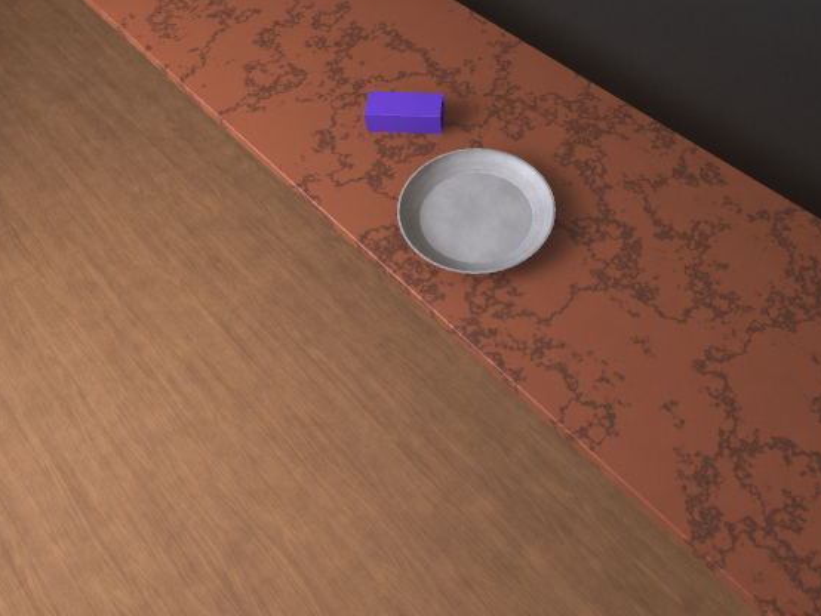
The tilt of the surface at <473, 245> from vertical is 90 degrees.
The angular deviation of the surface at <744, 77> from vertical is 0 degrees.
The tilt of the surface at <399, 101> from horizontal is 0 degrees.
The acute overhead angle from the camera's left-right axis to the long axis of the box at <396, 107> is 7 degrees.
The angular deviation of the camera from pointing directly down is 30 degrees.
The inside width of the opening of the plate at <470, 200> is 0.225 meters.
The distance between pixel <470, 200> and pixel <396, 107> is 0.210 meters.
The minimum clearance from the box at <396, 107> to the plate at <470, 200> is 0.067 meters.
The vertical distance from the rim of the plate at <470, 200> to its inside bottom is 0.022 meters.
